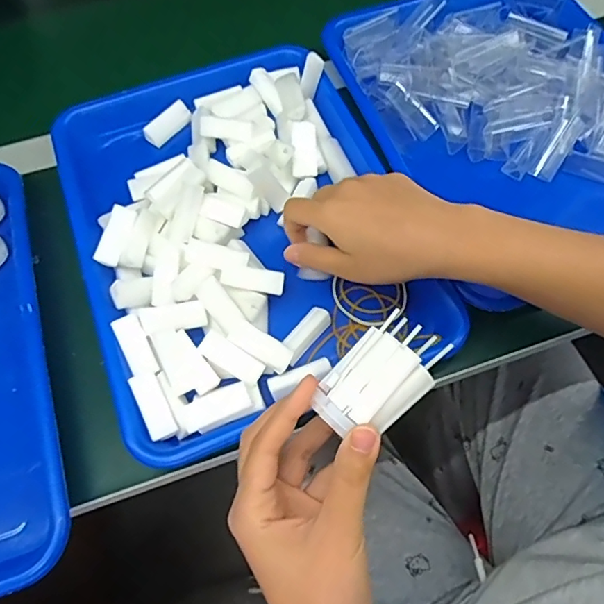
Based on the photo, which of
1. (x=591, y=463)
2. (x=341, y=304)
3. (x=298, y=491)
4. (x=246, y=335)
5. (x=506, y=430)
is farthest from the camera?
(x=506, y=430)

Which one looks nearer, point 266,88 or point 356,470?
point 356,470

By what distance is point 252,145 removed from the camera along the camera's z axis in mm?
443

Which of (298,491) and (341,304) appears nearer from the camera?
(298,491)

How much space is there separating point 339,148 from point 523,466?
1.195 feet

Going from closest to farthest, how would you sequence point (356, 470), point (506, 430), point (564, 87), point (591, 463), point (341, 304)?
point (356, 470)
point (341, 304)
point (564, 87)
point (591, 463)
point (506, 430)

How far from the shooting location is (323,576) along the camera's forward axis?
9.58 inches

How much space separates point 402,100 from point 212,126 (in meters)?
0.17

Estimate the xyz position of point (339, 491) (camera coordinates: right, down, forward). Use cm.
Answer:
(1.8, 9.1, 24.9)

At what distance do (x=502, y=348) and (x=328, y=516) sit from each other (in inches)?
8.23

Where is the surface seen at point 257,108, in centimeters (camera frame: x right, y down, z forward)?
(-4.1, -17.5, 46.8)

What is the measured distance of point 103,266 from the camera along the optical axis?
0.39 m

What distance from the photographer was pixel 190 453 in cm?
33.5

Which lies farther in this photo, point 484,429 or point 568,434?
point 484,429

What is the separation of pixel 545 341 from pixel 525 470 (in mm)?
201

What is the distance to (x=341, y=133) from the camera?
45.3 cm

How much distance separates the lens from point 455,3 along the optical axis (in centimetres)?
51.5

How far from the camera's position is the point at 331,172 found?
0.45m

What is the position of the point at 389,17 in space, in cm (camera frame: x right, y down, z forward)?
(8.4, -27.3, 49.4)

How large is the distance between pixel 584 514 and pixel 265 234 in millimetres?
390

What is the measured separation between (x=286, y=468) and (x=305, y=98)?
321 mm

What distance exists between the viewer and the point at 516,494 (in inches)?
20.73

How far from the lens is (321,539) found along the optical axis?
0.819ft
